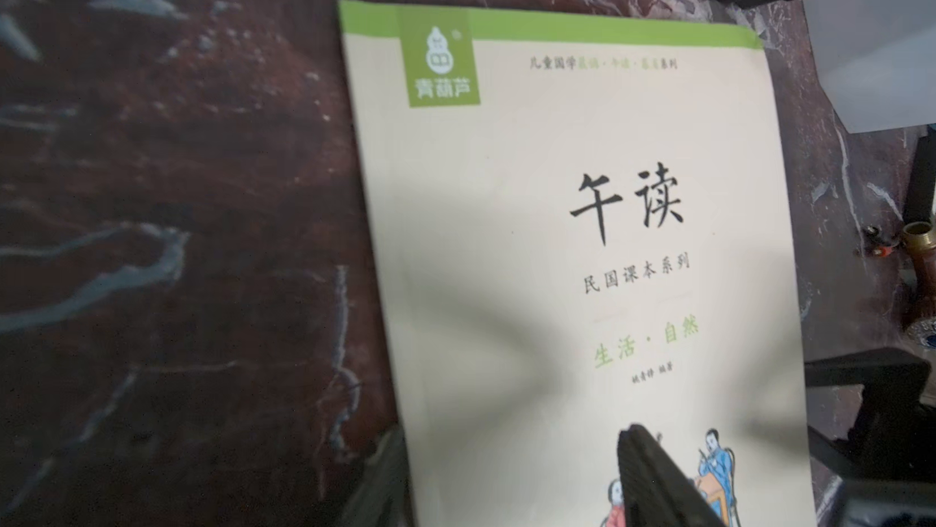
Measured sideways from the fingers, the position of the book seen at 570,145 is 19 millimetres to the right.
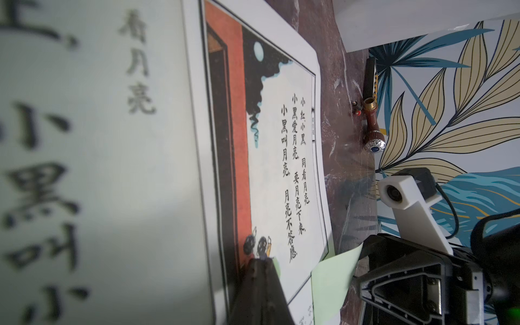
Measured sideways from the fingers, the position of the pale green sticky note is 73 millimetres to the right.
